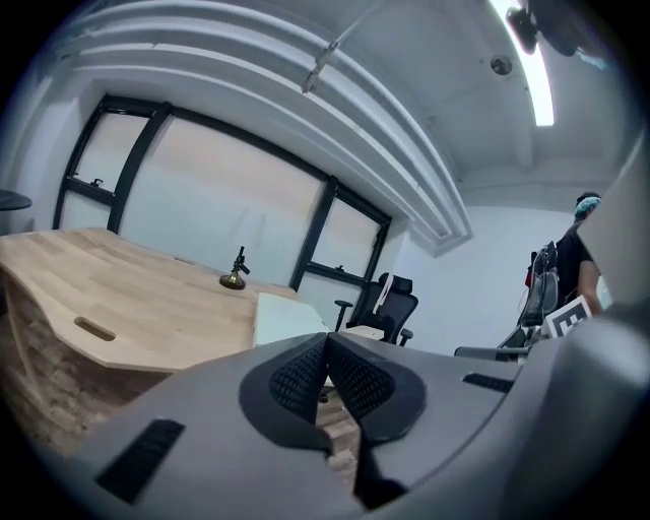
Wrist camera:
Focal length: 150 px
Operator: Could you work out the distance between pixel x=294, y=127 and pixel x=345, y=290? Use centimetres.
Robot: 157.4 centimetres.
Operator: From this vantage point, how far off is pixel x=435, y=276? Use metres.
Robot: 1.924 metres.
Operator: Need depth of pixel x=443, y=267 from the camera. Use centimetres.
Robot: 186.6 centimetres.
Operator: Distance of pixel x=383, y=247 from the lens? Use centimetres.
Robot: 173.2 centimetres.
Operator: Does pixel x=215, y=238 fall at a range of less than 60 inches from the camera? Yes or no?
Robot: Yes.
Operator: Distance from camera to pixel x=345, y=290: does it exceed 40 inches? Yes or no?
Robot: Yes.
